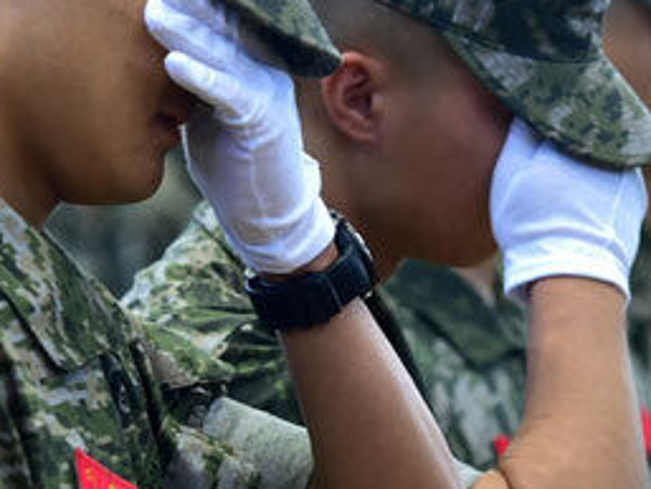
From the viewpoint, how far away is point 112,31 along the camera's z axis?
15.2ft

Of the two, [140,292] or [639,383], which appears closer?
[140,292]

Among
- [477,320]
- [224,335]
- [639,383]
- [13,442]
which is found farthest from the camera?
[639,383]

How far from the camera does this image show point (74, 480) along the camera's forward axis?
171 inches

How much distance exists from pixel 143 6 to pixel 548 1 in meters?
1.36

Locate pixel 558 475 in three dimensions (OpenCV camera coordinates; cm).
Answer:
(27, 27, 549)

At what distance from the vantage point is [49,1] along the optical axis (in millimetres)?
4653

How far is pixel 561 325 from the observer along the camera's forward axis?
18.9 feet

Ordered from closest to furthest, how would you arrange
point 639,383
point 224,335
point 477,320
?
point 224,335 → point 477,320 → point 639,383

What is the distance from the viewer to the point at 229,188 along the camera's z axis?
190 inches

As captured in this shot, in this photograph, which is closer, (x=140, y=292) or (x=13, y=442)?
(x=13, y=442)

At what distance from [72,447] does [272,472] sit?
0.62 meters

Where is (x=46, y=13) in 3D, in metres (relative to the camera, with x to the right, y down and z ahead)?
(-0.27, -0.22, 4.65)

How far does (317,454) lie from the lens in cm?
486

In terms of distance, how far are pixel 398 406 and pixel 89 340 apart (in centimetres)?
36

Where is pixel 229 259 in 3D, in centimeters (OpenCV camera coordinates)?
(-11, 2, 570)

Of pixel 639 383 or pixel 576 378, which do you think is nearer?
pixel 576 378

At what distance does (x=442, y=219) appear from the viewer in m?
5.96

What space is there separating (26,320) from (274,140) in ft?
1.50

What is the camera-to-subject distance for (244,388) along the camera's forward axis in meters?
5.50

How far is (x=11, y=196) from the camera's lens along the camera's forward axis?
470cm

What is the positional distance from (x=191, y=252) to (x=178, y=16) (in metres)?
1.11

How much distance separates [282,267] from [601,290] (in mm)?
1136
